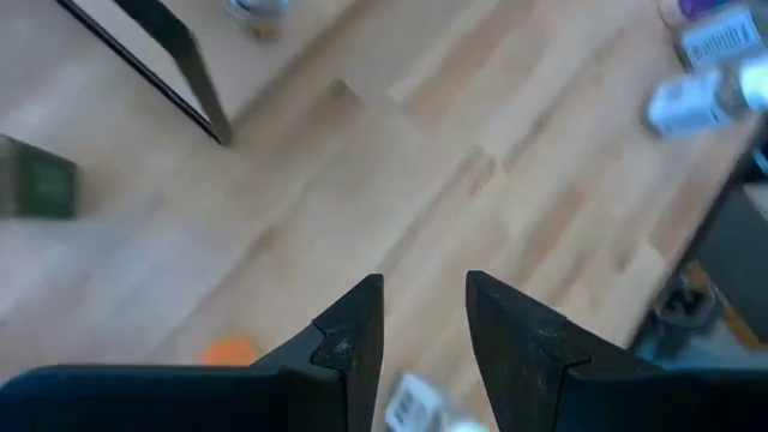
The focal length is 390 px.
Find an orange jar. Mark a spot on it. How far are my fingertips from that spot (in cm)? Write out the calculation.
Where the fingertips would meet: pixel (422, 287), depth ≈ 11.0 cm
Orange jar: pixel (229, 352), depth ≈ 29.9 cm
Forward = object depth − fingertip depth = 29.9 − 11.0 = 18.9 cm
Right of the fingertips ≈ -13.1 cm
Down from the fingertips ≈ 8.4 cm
Straight-line distance = √(forward² + right² + down²) = √(18.9² + (-13.1)² + 8.4²) = 24.5 cm
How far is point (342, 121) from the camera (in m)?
0.330
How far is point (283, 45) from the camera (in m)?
0.272
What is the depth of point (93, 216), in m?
0.273
